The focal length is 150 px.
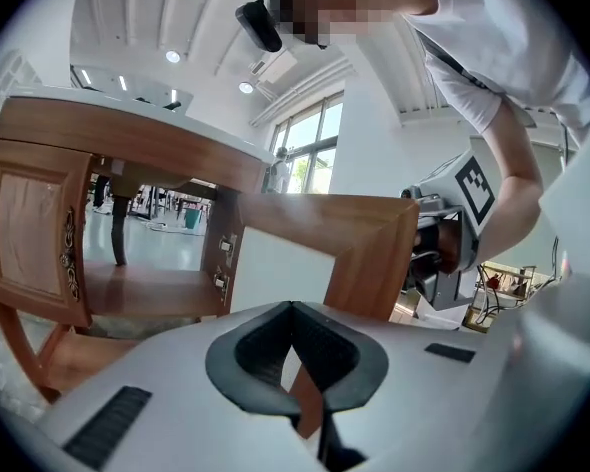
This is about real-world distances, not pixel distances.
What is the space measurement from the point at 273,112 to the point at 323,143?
3.414 m

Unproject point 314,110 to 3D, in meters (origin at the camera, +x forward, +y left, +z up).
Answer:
(4.306, -0.720, 4.417)

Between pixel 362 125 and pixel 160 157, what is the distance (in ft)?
12.229

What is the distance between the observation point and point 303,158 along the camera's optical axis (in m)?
4.524

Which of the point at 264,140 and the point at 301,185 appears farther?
the point at 264,140

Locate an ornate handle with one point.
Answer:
[67,255]

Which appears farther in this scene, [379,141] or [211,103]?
[211,103]

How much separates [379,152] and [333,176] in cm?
108.0

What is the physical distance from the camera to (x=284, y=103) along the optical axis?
462.2cm

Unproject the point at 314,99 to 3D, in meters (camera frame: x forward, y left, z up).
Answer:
(4.089, -0.719, 4.759)

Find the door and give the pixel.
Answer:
[370,240]

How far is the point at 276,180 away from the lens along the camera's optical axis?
7.166 feet

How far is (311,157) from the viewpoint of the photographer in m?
4.109

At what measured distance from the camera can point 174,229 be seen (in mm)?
1636

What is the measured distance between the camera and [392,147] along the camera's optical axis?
86.48 inches

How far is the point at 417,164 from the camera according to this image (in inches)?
74.78

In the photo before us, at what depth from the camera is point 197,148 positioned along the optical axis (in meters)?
0.207

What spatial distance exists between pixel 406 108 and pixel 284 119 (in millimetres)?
5156
